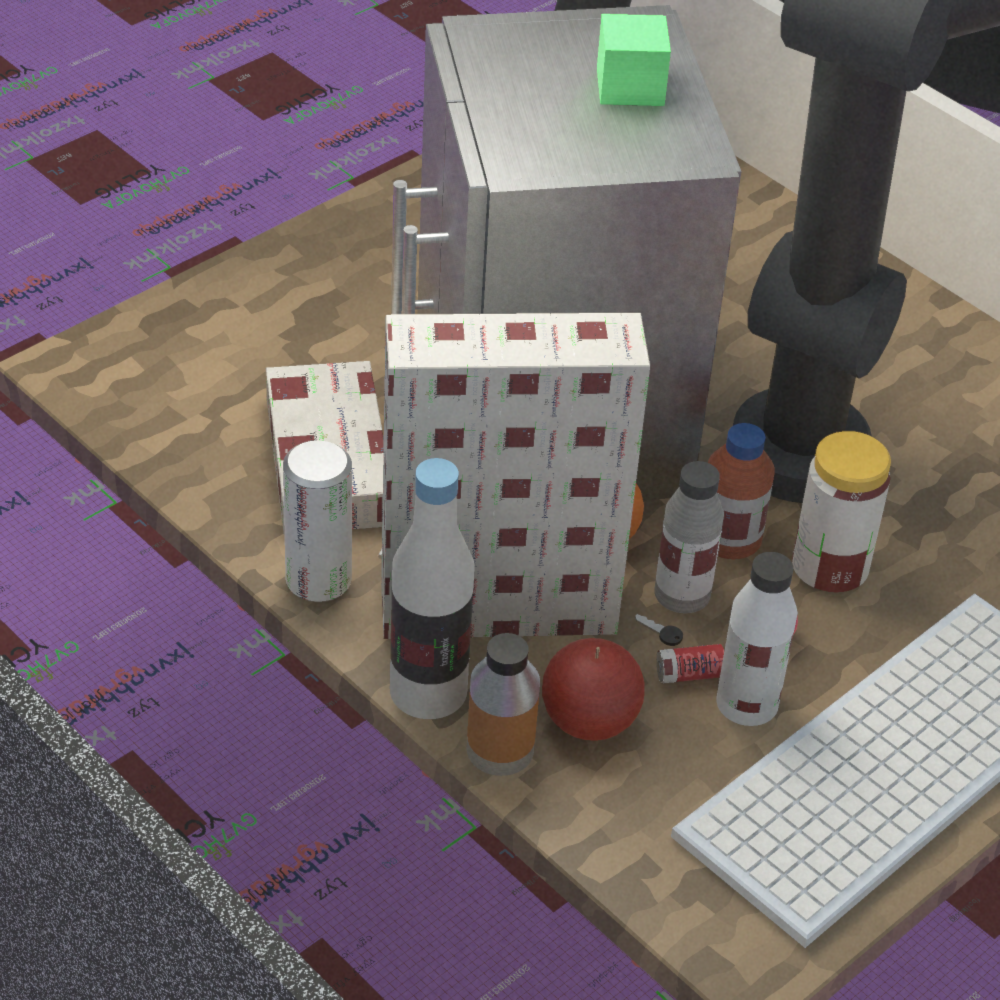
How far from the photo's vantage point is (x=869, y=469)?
5.820ft

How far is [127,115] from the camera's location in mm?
3339

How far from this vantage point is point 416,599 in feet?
5.41

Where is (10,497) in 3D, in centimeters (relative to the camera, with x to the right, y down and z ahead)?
(-59.3, -0.3, 276.0)

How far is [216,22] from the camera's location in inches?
138.86

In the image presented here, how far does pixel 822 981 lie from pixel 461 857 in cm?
86.4

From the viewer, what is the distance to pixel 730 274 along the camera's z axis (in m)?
2.15

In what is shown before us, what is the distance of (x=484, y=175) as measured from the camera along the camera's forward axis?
1692 mm

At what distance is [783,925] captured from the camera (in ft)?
5.28

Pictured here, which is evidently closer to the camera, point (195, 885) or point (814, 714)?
point (195, 885)

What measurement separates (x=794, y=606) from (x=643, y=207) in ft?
1.04

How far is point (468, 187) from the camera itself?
167.5cm

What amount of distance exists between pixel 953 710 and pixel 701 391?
325 mm

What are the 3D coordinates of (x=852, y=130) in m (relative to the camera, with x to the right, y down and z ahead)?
(0.259, -0.271, 1.672)

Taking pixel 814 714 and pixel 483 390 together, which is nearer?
pixel 483 390

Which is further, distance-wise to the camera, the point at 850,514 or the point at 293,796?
the point at 293,796

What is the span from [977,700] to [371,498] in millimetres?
508

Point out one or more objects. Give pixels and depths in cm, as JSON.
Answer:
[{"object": "bottle", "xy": [743, 490], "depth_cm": 182.3}]
